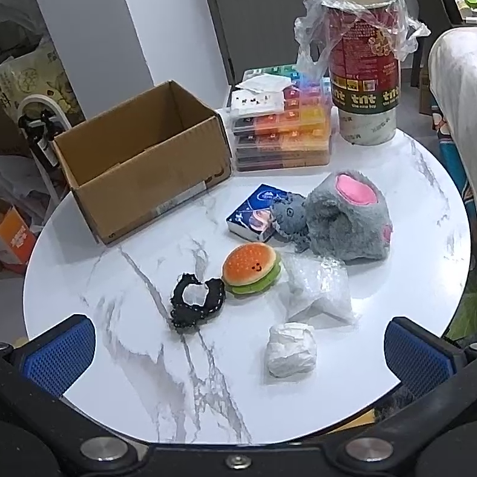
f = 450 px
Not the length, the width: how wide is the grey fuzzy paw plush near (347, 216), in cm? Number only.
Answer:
8.7
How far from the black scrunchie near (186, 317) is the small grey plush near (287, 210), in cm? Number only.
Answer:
16.4
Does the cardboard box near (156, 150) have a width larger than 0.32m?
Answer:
no
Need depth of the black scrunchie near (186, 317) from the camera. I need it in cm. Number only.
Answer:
44.6
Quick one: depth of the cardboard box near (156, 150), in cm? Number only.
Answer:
53.4
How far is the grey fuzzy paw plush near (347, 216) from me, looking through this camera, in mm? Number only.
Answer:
443
